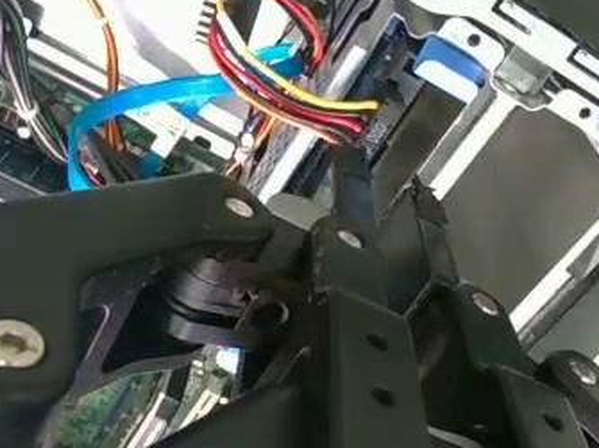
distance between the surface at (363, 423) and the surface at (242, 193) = 0.053 m
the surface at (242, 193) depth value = 0.118 m
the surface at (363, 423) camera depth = 0.074 m
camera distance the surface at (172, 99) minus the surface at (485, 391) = 0.139 m
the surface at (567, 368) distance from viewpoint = 0.115 m
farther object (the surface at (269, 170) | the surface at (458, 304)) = the surface at (269, 170)
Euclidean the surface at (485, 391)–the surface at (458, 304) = 0.030 m
